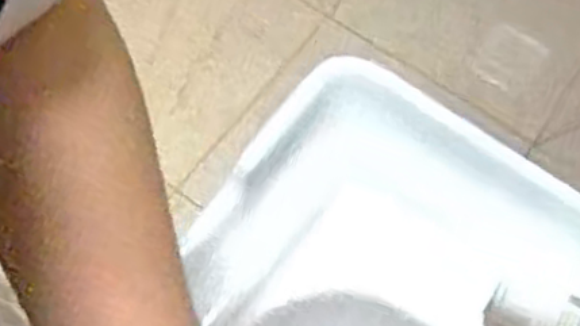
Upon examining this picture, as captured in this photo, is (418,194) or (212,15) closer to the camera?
(418,194)

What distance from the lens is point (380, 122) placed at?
61.0cm

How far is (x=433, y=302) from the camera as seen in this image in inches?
23.35

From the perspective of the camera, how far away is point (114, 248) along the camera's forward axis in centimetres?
36.0

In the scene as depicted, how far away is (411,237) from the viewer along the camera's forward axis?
601 mm

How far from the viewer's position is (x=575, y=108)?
1.988 metres

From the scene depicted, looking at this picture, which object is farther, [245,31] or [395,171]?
[245,31]

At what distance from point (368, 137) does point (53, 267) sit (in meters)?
0.292

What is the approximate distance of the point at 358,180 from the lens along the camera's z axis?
61.0 centimetres

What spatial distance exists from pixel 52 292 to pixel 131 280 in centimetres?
3.0

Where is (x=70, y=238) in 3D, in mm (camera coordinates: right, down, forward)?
(-80, 28, 356)

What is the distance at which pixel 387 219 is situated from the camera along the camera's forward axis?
0.605 m

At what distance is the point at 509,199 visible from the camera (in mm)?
598

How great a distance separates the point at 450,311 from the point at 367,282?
55 millimetres

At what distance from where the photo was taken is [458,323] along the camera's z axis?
0.589 meters

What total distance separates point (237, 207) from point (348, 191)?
71 millimetres

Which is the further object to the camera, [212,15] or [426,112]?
[212,15]

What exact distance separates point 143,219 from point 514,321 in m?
0.298

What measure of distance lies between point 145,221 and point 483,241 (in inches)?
11.46

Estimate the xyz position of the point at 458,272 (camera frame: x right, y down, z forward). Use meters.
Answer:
(0.105, 0.068, 0.594)

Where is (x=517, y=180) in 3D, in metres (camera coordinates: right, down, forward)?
(0.142, 0.011, 0.599)
